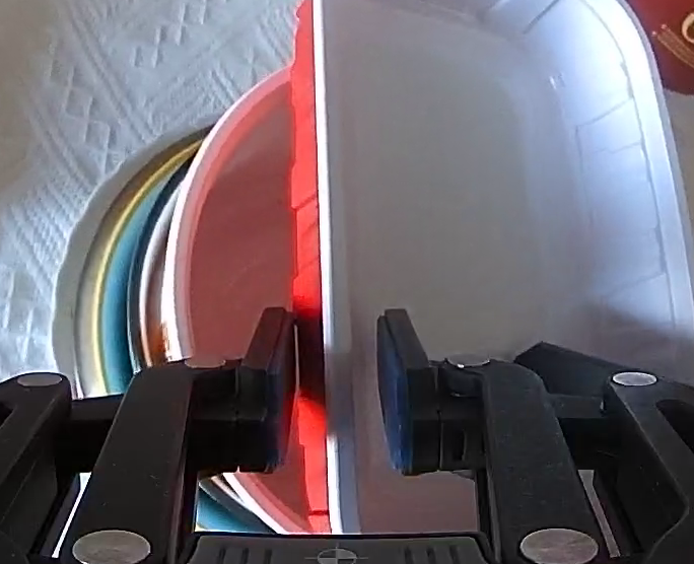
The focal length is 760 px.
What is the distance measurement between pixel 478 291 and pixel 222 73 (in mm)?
206

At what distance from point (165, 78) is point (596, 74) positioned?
0.664ft

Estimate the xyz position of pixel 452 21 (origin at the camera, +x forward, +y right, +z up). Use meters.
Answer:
(0.201, 0.030, 0.071)

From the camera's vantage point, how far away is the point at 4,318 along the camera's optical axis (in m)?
0.27

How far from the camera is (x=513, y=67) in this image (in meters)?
0.21

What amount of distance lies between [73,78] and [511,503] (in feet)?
0.96

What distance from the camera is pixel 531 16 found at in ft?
0.67

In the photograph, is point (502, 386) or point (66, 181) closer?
point (502, 386)

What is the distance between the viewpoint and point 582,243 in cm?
20.2

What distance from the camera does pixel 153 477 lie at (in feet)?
0.25

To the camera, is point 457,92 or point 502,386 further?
point 457,92

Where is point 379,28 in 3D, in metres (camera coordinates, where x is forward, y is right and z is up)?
(0.192, 0.009, 0.066)

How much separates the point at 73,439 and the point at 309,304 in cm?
5.8

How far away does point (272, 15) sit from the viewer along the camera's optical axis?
14.23 inches

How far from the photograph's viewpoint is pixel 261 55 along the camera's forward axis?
1.165 feet

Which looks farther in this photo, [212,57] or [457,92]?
[212,57]

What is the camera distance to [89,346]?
224 millimetres

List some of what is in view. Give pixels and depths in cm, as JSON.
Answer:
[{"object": "white rectangular tray", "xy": [495, 146], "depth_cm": 19.9}]
